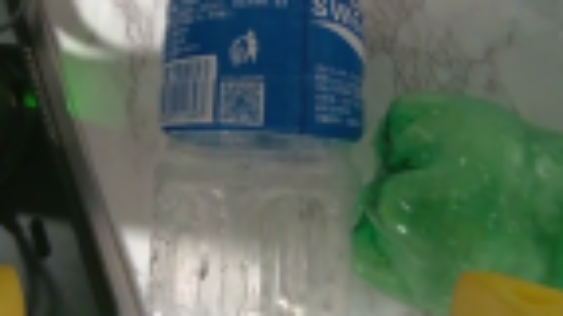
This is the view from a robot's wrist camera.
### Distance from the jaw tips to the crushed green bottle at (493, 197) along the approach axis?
36 millimeters

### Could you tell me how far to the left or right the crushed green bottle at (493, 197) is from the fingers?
right by 64 millimeters

